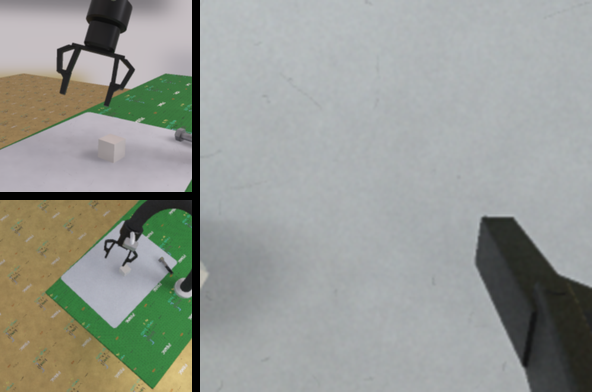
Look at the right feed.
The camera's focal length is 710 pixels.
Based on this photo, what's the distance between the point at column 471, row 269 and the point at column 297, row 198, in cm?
8.1 centimetres.
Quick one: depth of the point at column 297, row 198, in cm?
28.2 centimetres.
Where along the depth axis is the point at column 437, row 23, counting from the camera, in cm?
30.0 centimetres.
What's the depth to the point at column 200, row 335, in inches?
10.6 inches.
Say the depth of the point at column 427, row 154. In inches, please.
11.8 inches.
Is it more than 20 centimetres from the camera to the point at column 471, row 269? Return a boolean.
True
